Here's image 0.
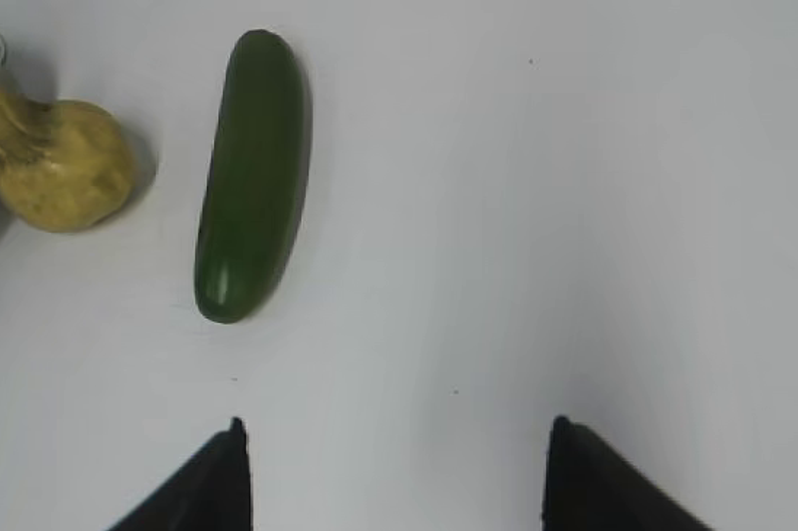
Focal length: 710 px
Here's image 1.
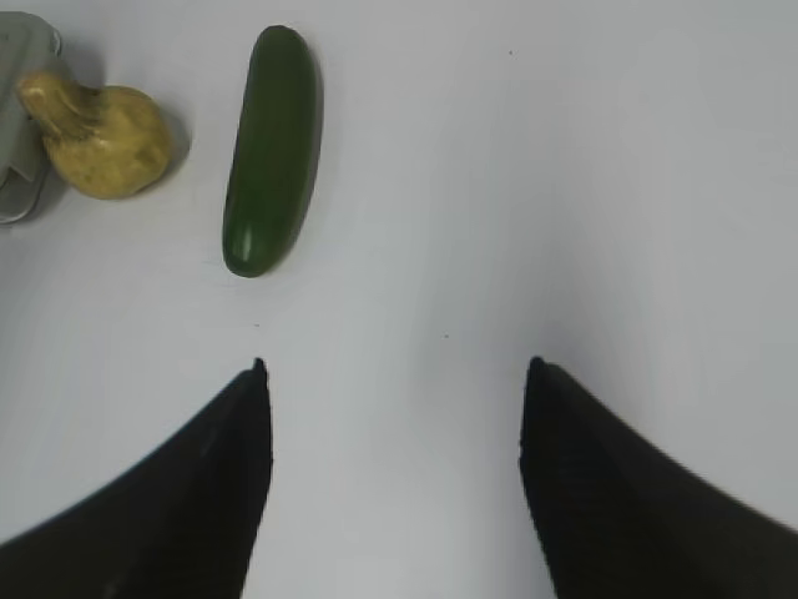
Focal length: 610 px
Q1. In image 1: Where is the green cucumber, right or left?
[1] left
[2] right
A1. 1

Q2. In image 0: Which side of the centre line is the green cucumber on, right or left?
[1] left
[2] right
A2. 1

